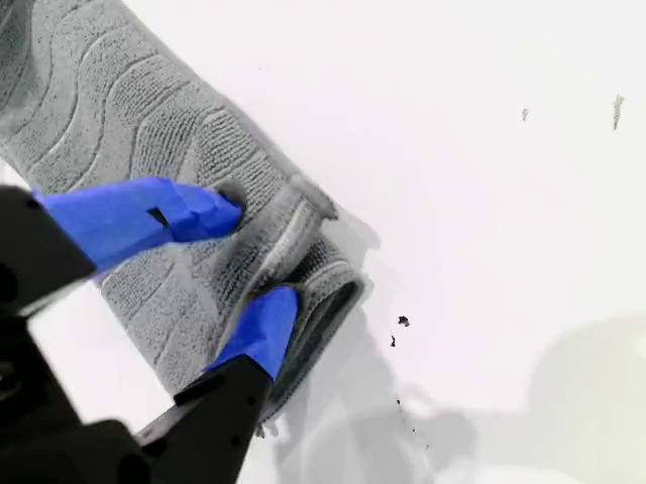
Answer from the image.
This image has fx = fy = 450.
**Question:** At which pixel can you see the towel, and how far away, in inches?
**Answer:** 121,101, 6.9in

**Question:** Distance of pixel 377,369 from camera < 4.6in? Answer yes or no.
**Answer:** No.

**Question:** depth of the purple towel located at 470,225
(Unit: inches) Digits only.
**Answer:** No purple towel visible.

